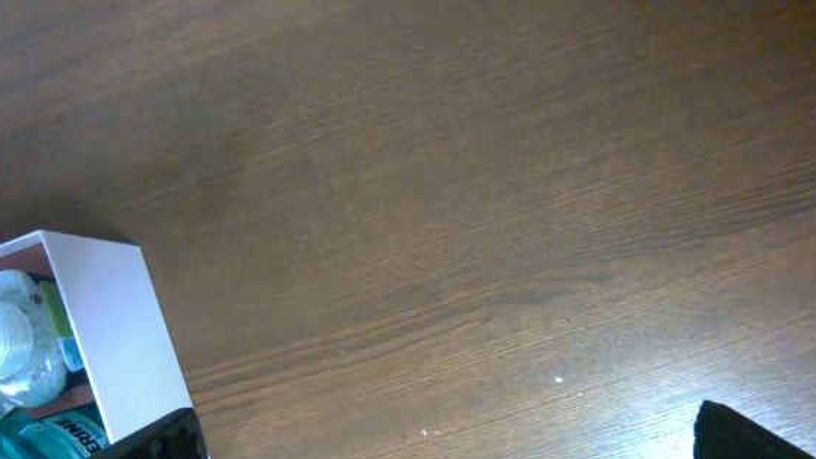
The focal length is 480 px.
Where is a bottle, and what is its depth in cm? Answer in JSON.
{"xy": [21, 345], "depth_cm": 25.9}
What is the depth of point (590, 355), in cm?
35.5
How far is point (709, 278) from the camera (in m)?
0.356
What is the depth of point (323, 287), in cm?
36.7
